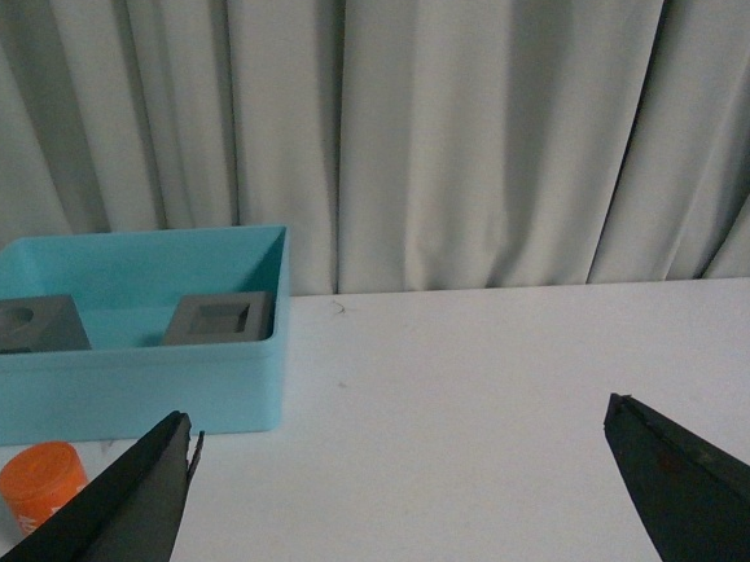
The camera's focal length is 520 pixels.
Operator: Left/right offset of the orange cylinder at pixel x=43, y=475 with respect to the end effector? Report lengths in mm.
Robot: Left 190 mm
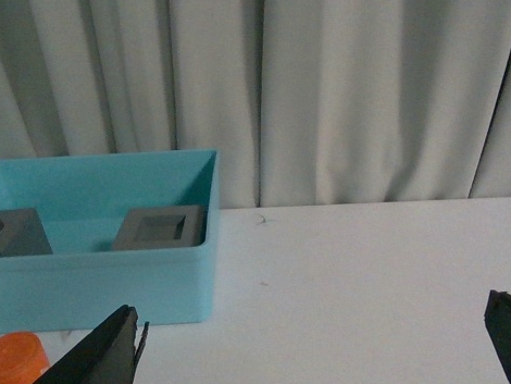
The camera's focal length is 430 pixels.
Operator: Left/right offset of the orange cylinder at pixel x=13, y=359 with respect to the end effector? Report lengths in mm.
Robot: Left 190 mm
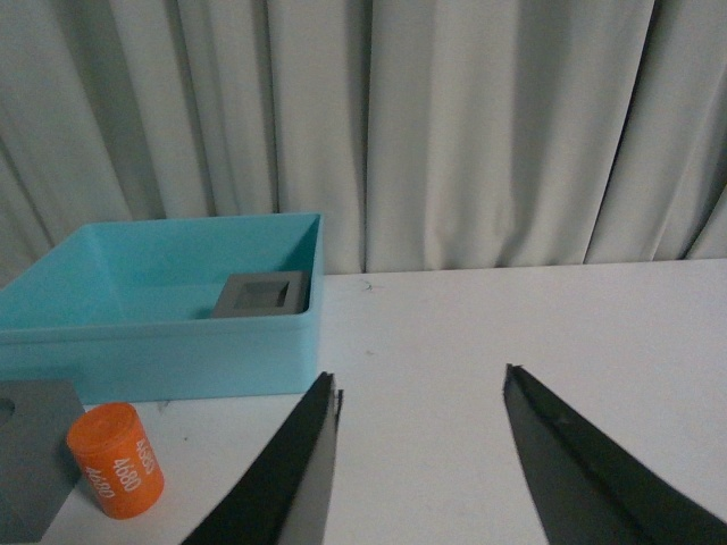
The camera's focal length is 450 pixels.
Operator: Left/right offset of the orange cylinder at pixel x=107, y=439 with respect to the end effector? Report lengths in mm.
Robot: Left 186 mm
